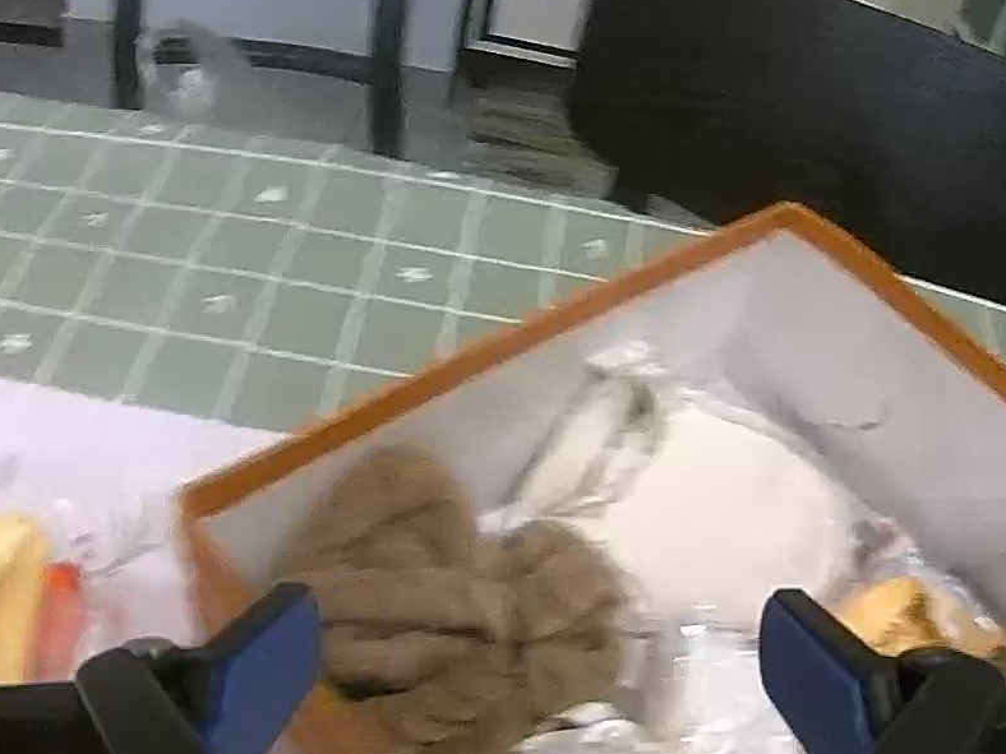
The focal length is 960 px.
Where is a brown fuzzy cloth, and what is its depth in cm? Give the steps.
Pixel: (455, 635)
Edges: (298, 527), (563, 708)
Span in the image = √((563 − 298)² + (708 − 527)²) = 321 px
Real span ≈ 10.7 cm
Distance from the camera = focal length × real span ÷ span in the image = 960 × 10.7 ÷ 321 = 32.0 cm
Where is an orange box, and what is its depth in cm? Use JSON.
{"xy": [781, 308], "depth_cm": 43.8}
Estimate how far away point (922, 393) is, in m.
0.397
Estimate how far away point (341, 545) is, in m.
0.301
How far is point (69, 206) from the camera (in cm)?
49.5
